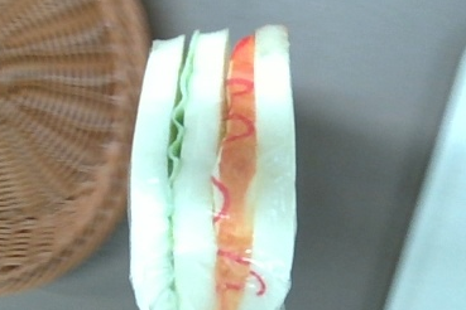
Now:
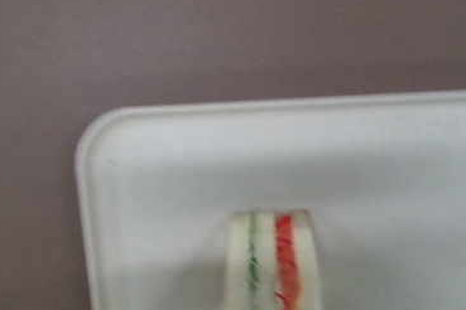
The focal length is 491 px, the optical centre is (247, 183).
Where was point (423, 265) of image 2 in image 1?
out of view
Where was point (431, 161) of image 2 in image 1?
out of view
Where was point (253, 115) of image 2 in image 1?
out of view
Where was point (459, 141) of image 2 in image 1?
out of view
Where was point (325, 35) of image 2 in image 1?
out of view
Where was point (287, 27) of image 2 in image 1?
out of view
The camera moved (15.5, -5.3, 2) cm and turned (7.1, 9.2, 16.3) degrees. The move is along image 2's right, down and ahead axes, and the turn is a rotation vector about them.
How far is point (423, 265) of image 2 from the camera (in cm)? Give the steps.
Match in image 1: out of view, so can't triangulate
Estimated depth ≈ 32.1 cm
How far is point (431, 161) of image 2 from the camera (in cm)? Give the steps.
Match in image 1: out of view, so can't triangulate
Estimated depth ≈ 31.0 cm
